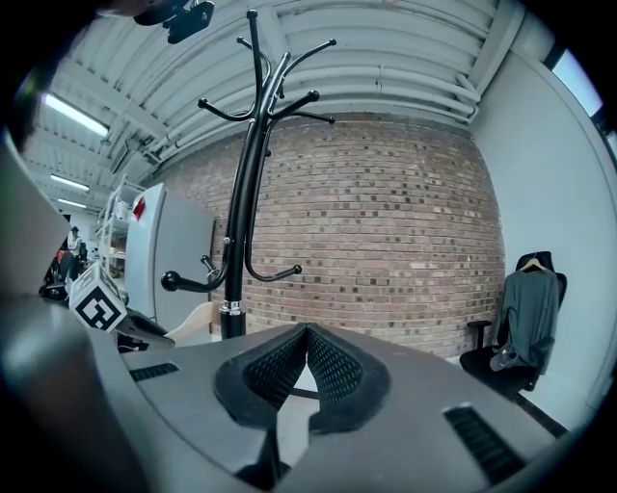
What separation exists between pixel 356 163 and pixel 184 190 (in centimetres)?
187.0

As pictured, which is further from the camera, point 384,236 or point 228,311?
point 384,236

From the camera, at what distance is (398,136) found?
3.155 feet

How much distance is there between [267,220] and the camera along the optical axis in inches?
42.64

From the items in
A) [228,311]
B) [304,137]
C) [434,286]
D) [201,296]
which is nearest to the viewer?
[228,311]

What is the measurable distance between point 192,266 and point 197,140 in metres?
1.479

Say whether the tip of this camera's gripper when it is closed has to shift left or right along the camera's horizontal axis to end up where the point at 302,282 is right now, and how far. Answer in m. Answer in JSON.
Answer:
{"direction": "left", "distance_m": 0.049}

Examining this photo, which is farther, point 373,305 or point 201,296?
point 201,296

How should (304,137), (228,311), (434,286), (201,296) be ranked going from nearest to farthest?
(228,311), (434,286), (201,296), (304,137)

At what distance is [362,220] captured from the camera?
95.3 centimetres

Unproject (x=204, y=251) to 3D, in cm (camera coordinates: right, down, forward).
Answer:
(-86.2, 2.8, 103.9)

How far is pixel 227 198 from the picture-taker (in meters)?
1.172

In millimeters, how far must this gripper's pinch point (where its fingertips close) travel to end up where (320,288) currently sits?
885

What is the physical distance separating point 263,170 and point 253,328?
1315mm

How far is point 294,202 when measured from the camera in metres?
1.056

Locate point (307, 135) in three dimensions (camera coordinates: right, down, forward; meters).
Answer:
(-0.029, -1.014, 1.109)

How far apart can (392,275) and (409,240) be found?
0.270m

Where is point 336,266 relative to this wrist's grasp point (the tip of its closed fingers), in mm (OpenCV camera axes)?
(184, 66, 849)

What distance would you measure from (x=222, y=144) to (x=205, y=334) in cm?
195.5

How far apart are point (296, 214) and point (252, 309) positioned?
2.647 feet

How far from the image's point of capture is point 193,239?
3.003 ft

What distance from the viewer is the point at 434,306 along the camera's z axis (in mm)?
791

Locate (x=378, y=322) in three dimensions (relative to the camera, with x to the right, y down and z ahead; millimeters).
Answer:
(457, 496, 865)

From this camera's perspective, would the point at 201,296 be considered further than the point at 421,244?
Yes

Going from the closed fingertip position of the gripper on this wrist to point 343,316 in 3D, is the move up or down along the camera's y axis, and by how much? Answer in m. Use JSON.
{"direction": "down", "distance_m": 0.404}

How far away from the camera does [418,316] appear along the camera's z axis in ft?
2.658

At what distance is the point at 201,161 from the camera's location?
1328 mm
